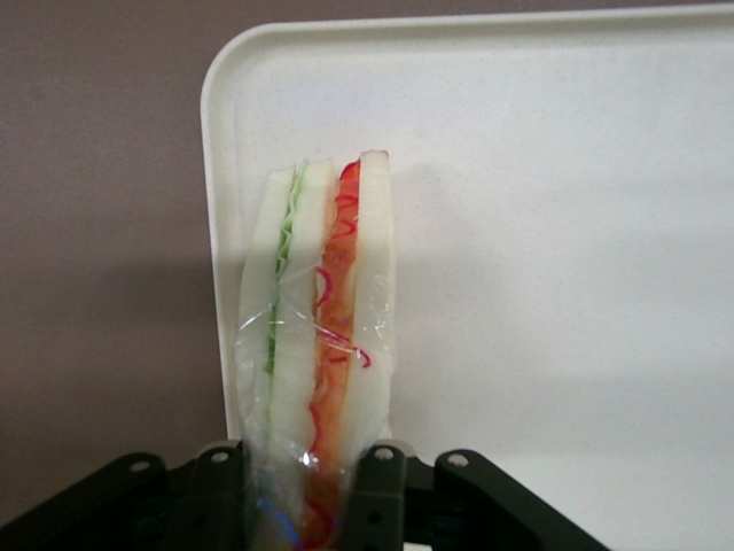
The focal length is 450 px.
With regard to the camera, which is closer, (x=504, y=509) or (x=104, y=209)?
(x=504, y=509)

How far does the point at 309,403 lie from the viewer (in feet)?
0.457

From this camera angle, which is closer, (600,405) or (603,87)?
(603,87)

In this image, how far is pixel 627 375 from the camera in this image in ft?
0.691

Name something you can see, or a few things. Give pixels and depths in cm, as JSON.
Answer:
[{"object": "sandwich", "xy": [321, 333], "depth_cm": 15.1}]

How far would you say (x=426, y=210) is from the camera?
0.204 metres

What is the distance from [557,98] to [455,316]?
0.106 metres

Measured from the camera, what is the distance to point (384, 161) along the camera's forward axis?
18.3cm

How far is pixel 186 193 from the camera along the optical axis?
21.4 cm

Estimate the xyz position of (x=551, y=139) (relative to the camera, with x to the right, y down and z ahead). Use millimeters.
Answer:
(80, -62, 195)

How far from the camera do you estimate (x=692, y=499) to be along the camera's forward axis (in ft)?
0.719

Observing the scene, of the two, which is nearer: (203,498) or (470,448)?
(203,498)

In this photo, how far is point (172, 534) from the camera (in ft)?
0.271

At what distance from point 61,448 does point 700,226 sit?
13.41 inches

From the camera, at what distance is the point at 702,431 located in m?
0.213

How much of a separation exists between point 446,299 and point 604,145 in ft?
0.317

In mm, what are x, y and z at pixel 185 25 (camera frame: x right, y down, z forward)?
(-84, -116, 201)

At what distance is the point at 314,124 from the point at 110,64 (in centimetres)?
10.1
